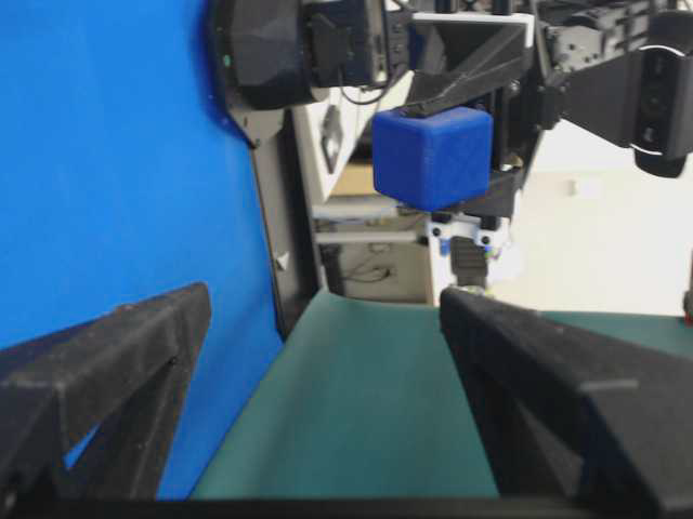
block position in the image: 433,155
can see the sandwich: 0
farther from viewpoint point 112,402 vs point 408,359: point 408,359
